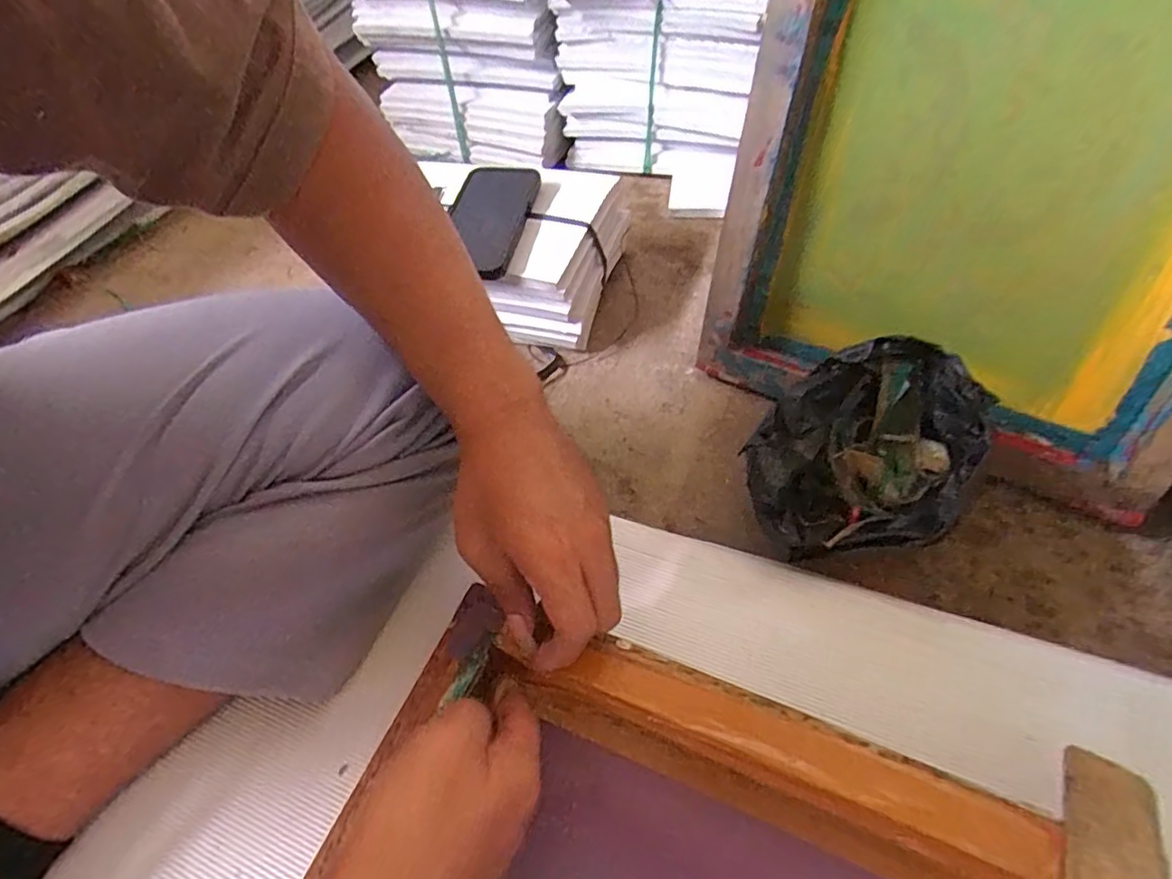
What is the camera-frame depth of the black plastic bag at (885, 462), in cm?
44.8
